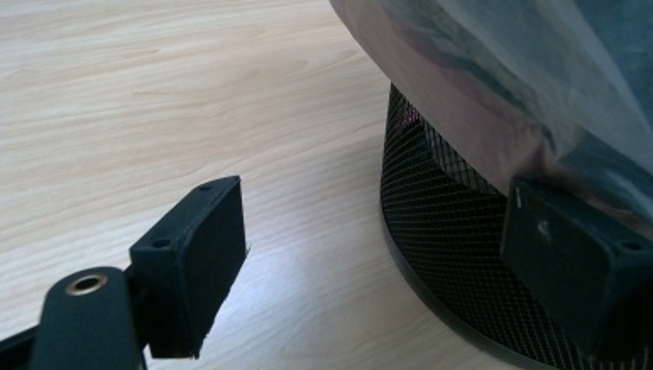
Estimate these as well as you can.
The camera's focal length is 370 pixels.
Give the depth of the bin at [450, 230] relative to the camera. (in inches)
around 6.2 in
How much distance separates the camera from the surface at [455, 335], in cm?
around 18.1 cm
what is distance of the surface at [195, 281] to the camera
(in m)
around 0.076 m
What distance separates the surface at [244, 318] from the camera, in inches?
around 7.2 in
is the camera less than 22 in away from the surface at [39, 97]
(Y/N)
Y
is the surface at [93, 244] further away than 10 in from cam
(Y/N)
N
